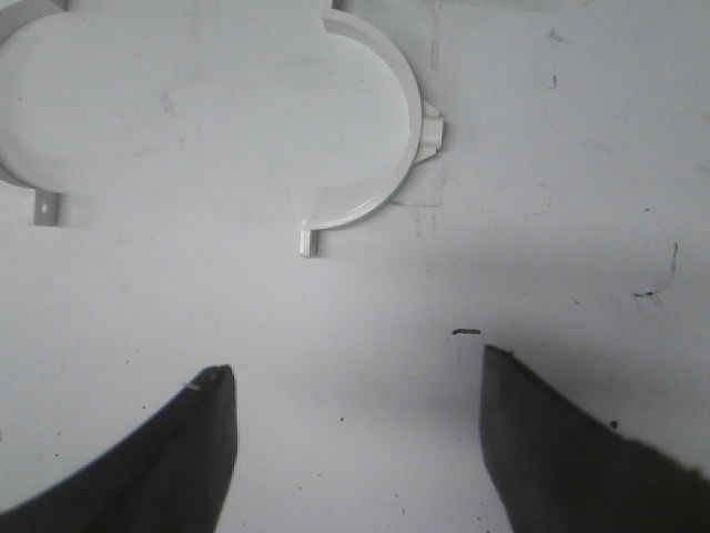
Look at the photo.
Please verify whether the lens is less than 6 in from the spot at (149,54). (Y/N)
N
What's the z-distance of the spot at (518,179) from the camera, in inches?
12.2 in
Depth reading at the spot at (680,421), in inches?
11.8 in
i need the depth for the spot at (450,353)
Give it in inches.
12.3 in
